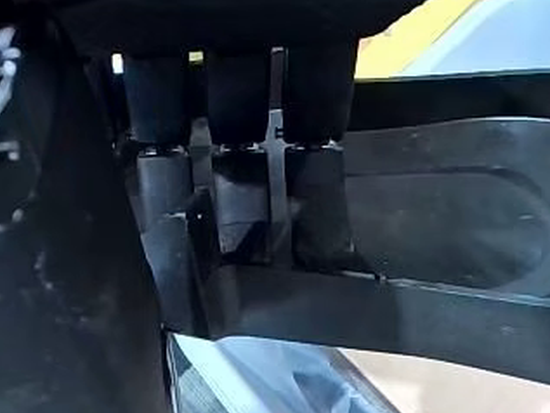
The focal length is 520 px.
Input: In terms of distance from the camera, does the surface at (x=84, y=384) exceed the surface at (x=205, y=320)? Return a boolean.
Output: False
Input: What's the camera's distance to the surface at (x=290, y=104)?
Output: Approximately 0.099 m.
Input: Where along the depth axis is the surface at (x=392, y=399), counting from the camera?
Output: Approximately 0.428 m.
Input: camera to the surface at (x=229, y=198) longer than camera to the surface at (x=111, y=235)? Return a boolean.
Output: True
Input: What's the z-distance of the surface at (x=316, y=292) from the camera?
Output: Approximately 0.102 m.
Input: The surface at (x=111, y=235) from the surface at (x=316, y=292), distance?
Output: Approximately 0.050 m.
